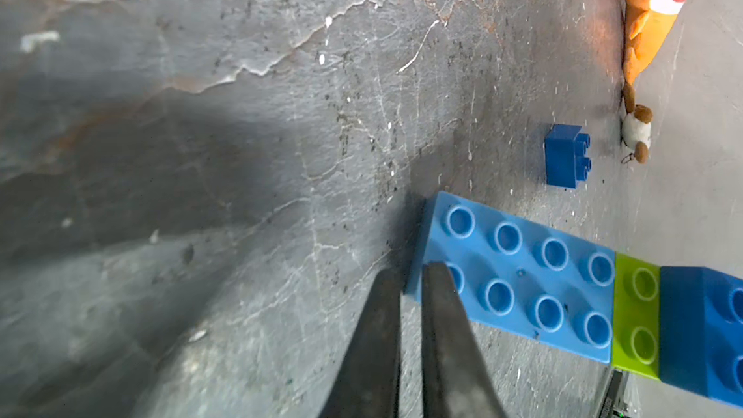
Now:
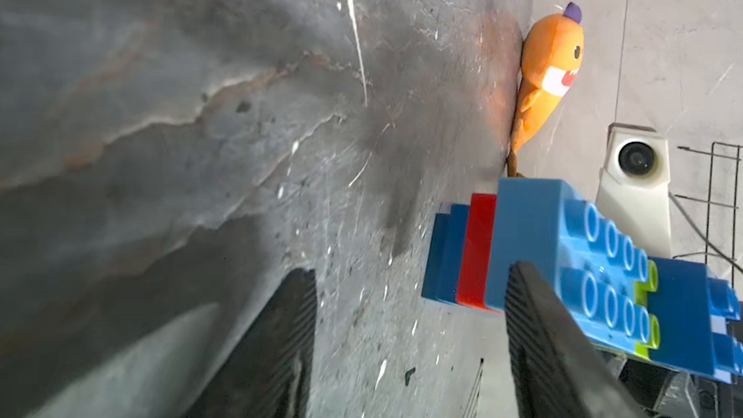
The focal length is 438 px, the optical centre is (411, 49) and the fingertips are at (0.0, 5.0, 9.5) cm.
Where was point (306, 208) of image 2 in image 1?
[353, 79]
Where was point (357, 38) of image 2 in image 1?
out of view
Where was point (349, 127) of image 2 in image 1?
[387, 14]
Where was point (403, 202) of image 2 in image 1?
[474, 103]
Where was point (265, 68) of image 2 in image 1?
out of view
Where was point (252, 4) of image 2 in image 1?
out of view
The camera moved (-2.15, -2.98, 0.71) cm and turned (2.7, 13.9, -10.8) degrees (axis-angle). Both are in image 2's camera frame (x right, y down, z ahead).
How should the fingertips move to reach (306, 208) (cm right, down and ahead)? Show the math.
In image 1: (353, 79)
Lens distortion: small
Without the rotation = (353, 79) rotated by (-2.7, -13.9, 10.8) degrees = (232, 80)
Disparity in y = 80 − 208 = -128 px
Pixels from centre = 80 − 49 = 31 px
Depth = (focal length × move down − pixels from centre × move ahead) / disparity = (438 × (-2.98) − 31 × 0.71) / (-128) = (-1305.24 − 22.01) / (-128) = -1327.25 / (-128) = 10.4 cm
Right of the camera ≈ -2.5 cm
Down from the camera ≈ 3.5 cm
From the fingertips = (right, down, depth) − fingertips = (-2.5, 3.5, 10.4) − (0.0, 5.0, 9.5) = (-2.5, -1.5, 0.9) cm
Would the fingertips close on that exact spot? maybe
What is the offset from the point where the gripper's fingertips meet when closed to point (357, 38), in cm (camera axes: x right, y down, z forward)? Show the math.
In image 1: out of view, so can't triangulate
Estimated depth ≈ 12.7 cm
Right of the camera = (x − centre x) × depth / focal length = (357 − 411) × 12.7 / 438 = -1.6 cm
Down from the camera = (y − centre y) × depth / focal length = (38 − 49) × 12.7 / 438 = -0.3 cm
From the fingertips = (right, down, depth) − fingertips = (-1.6, -0.3, 12.7) − (0.0, 5.0, 9.5) = (-1.6, -5.3, 3.2) cm
Would the fingertips close on that exact spot? no
